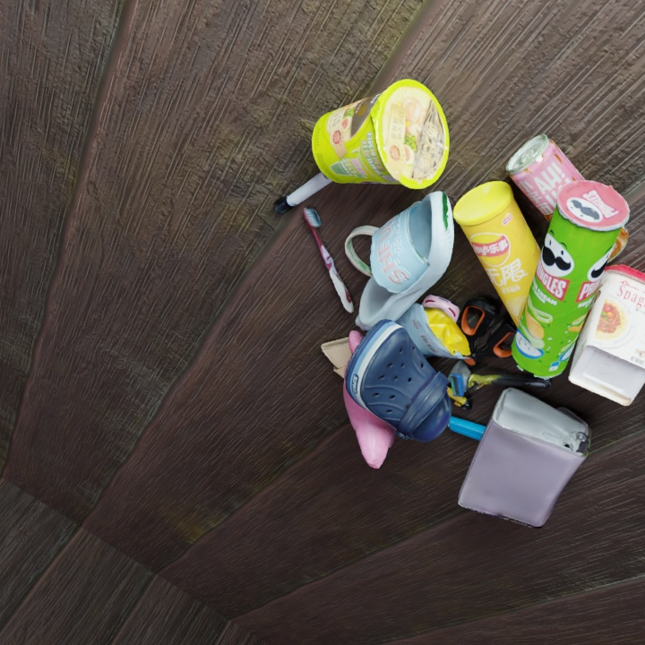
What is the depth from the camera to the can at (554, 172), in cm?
87.4
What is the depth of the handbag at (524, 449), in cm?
121.2
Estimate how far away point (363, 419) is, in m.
1.129
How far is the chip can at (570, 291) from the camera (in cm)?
87.0
